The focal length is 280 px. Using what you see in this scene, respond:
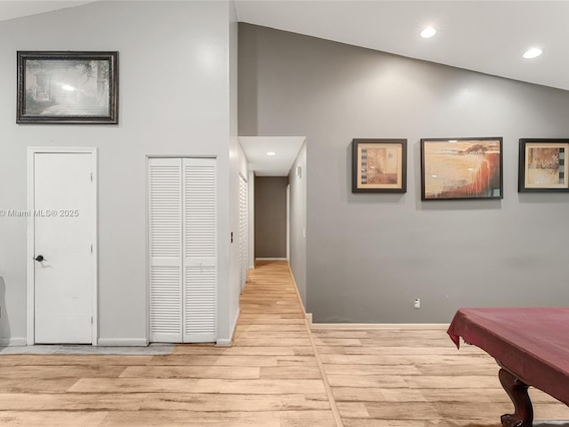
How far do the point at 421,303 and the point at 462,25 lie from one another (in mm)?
2989

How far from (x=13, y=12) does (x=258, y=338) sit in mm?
4117

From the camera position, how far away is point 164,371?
238 cm

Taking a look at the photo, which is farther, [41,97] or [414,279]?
[414,279]

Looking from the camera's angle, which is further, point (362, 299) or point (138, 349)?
point (362, 299)

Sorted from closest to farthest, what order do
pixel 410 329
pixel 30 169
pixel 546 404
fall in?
pixel 546 404
pixel 30 169
pixel 410 329

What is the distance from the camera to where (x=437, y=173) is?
345 centimetres

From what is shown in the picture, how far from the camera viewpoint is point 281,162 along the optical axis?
5.29m

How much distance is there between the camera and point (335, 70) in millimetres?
3406

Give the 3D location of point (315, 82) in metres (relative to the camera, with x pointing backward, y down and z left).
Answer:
(-3.40, -1.56, -0.36)

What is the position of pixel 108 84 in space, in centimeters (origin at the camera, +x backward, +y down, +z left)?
(-275, -130, 178)

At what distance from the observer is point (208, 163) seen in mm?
2863

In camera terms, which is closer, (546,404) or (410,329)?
(546,404)

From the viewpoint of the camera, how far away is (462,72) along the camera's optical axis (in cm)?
348

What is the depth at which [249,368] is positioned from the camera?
8.08ft

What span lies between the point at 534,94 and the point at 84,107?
16.6 feet

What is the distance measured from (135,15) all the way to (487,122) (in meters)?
4.09

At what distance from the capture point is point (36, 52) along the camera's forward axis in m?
2.70

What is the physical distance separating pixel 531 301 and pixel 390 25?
11.7 feet

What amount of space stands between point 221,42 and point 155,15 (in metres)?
0.72

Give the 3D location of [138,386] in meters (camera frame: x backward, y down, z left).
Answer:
(-2.18, 1.37, 1.16)

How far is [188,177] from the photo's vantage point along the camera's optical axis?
2854 mm

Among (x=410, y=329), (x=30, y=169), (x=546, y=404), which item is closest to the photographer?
(x=546, y=404)
